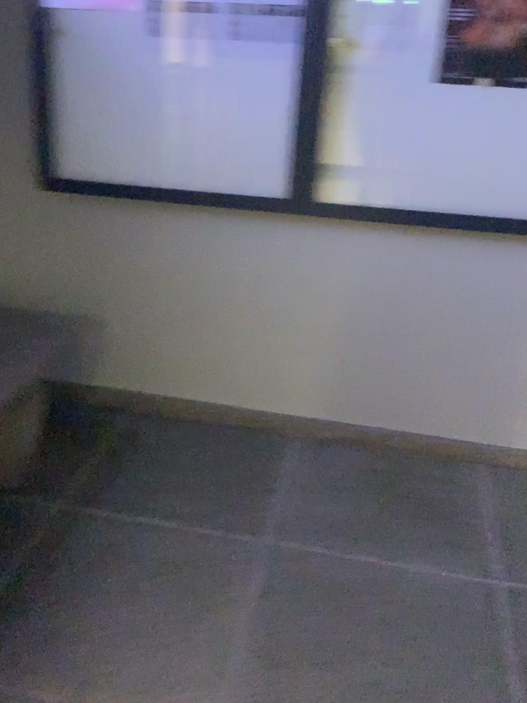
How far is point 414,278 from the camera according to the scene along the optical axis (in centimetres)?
265

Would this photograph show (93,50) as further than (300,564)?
Yes

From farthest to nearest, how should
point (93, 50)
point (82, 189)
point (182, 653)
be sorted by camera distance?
1. point (82, 189)
2. point (93, 50)
3. point (182, 653)

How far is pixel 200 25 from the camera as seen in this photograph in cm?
242

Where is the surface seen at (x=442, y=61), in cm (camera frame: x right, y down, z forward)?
(57, -91, 235)

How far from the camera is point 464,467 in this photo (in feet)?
9.21

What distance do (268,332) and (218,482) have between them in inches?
22.9

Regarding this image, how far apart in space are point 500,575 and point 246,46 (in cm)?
182

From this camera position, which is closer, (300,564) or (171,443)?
(300,564)

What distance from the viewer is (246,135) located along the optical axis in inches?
100

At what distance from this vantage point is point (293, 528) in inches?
95.0

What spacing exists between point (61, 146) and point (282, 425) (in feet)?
4.36

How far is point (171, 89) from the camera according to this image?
252 cm

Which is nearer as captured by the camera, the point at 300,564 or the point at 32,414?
the point at 300,564

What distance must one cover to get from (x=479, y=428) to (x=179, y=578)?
127 centimetres

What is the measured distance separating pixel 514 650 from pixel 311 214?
1.45 metres

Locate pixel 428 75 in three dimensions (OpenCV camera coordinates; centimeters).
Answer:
(53, -88, 237)

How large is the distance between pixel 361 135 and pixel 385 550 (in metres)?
1.32

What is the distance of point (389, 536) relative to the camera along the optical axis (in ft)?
7.91

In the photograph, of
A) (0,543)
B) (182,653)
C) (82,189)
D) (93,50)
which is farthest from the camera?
(82,189)

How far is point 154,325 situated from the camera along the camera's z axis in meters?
2.88

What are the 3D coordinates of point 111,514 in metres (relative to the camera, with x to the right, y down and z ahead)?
(-0.48, 0.52, 2.41)

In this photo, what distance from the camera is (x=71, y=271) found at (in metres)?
2.85
